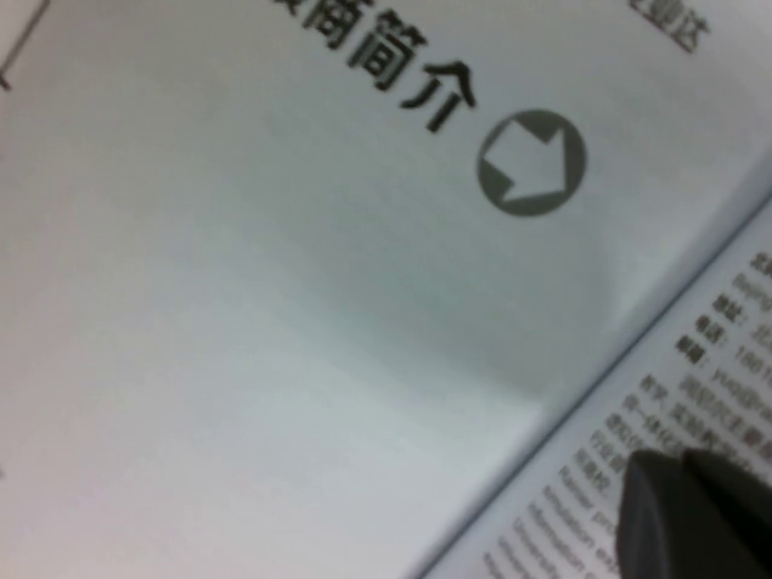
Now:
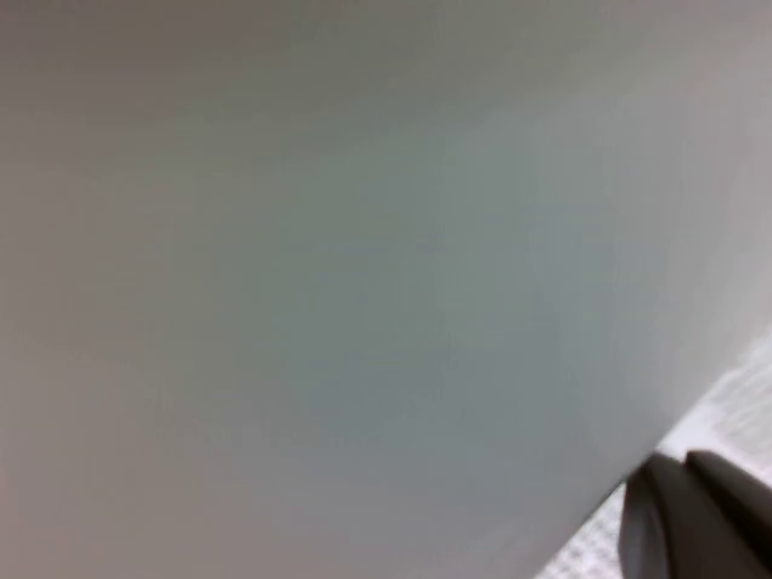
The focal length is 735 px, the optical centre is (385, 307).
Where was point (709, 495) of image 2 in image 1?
on the gripper
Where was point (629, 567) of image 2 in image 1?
on the gripper
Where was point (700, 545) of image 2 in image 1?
on the gripper
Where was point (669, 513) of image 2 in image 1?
on the gripper
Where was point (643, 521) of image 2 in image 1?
on the gripper
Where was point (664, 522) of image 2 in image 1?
on the gripper
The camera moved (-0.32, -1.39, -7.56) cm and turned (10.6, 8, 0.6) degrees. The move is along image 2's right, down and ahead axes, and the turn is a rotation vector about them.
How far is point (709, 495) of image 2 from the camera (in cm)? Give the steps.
Same point in image 1: it moves with the camera, so can't triangulate
Depth ≈ 9.8 cm
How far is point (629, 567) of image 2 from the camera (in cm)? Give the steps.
Same point in image 1: it moves with the camera, so can't triangulate
Depth ≈ 11.5 cm
